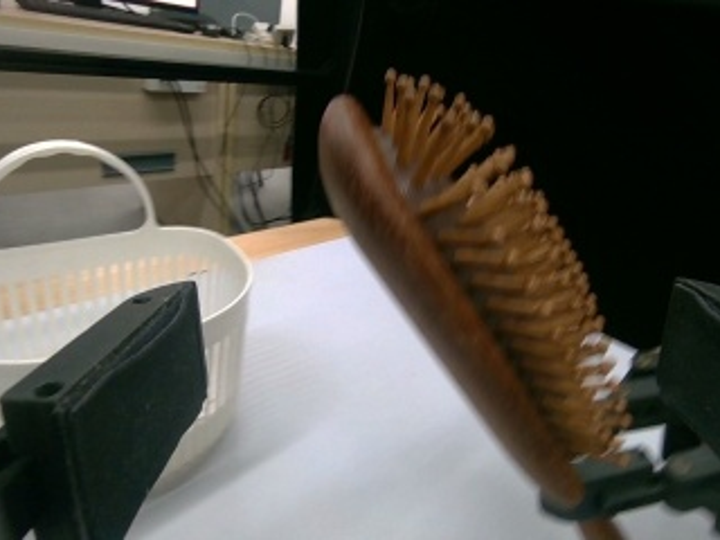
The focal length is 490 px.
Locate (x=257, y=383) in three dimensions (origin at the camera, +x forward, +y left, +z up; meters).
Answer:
(0.349, 0.072, -0.081)

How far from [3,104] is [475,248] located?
140.6cm

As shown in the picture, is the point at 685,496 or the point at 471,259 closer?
the point at 471,259

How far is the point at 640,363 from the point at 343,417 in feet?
0.628

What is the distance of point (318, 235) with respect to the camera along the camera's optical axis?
2.056 feet

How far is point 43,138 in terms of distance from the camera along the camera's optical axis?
4.106 feet

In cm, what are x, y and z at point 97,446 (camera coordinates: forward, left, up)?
(6.2, 3.3, -2.2)

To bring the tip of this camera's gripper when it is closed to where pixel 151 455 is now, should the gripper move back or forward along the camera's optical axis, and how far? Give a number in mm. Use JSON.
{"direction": "back", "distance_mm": 38}

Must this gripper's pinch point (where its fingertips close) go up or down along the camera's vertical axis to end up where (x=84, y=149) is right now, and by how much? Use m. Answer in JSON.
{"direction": "up", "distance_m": 0.072}

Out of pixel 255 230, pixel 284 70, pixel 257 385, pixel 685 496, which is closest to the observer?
pixel 685 496

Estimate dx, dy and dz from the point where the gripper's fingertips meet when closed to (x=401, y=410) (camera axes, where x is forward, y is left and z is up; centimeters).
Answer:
(23.2, -1.6, -9.2)

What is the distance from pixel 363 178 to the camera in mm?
105

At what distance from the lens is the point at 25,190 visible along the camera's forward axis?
1.286 m

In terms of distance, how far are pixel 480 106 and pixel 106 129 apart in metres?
1.021

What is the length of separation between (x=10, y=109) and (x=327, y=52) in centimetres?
79.3

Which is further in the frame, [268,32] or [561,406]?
[268,32]

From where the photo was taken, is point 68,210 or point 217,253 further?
point 68,210

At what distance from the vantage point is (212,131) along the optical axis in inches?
60.60

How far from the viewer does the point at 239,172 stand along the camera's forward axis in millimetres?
1691

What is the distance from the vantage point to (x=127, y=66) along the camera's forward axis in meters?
1.017

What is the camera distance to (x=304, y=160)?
1.502 metres

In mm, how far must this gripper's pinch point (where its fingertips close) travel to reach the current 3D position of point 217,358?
170

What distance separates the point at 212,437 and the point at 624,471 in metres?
0.215

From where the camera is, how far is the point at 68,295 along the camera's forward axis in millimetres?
285

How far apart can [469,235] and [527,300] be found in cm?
2.0

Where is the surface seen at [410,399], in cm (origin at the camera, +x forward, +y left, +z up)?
(35.7, -3.7, -9.5)

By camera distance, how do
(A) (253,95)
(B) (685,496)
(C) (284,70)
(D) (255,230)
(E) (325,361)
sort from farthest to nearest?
1. (D) (255,230)
2. (A) (253,95)
3. (C) (284,70)
4. (E) (325,361)
5. (B) (685,496)
